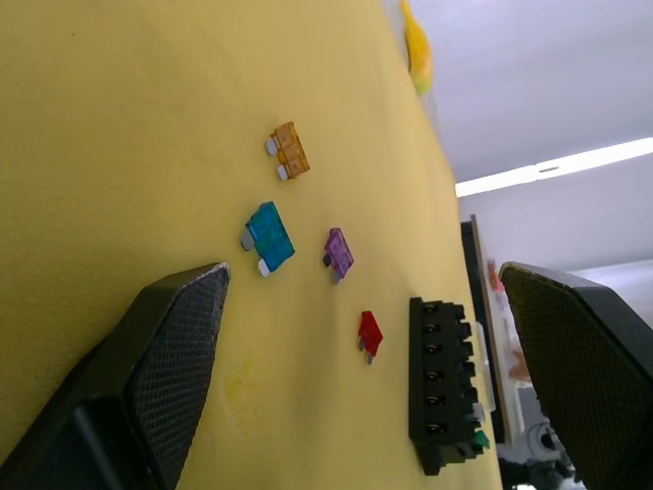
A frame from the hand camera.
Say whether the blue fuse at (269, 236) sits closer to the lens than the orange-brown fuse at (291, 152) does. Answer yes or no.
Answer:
yes
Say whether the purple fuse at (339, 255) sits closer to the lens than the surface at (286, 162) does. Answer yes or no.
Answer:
no
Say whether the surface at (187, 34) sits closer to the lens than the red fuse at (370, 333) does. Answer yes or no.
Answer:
yes
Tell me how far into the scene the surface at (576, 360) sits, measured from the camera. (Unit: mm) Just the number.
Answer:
70
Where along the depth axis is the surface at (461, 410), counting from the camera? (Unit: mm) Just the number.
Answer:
221
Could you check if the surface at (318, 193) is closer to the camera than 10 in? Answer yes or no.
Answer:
yes
